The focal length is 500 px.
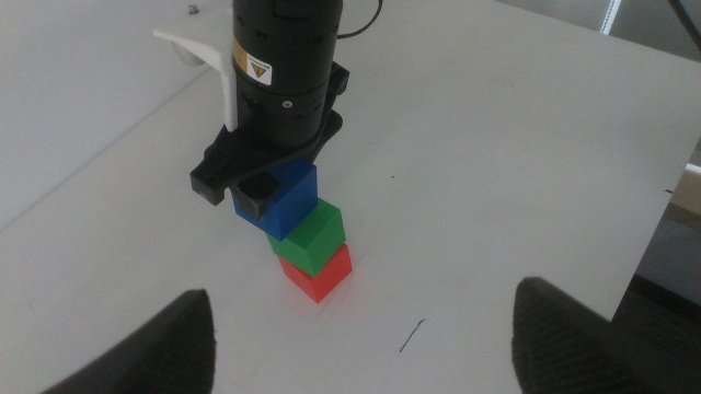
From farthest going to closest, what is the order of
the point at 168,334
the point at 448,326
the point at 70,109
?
the point at 70,109 → the point at 448,326 → the point at 168,334

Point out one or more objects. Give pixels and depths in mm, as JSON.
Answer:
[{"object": "white bracket", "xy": [203, 55], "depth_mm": 303}]

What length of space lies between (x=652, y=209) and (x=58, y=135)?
26.56 inches

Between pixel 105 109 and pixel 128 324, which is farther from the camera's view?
pixel 105 109

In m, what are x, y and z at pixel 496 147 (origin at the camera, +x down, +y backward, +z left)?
(-0.061, -0.602, -0.178)

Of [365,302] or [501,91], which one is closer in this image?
[365,302]

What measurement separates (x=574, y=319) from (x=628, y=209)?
19.45 inches

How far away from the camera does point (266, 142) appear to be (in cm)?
30.9

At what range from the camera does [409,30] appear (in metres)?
0.794

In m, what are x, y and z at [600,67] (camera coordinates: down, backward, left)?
(-0.173, -0.662, -0.332)

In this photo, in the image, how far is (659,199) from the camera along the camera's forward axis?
0.522 m

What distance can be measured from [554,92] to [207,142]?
464mm

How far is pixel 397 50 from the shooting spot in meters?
0.765

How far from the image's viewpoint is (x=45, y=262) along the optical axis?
0.587 metres

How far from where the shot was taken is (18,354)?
520mm

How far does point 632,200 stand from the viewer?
526 mm

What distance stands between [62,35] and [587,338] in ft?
2.061

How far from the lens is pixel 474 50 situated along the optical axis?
72.9 cm
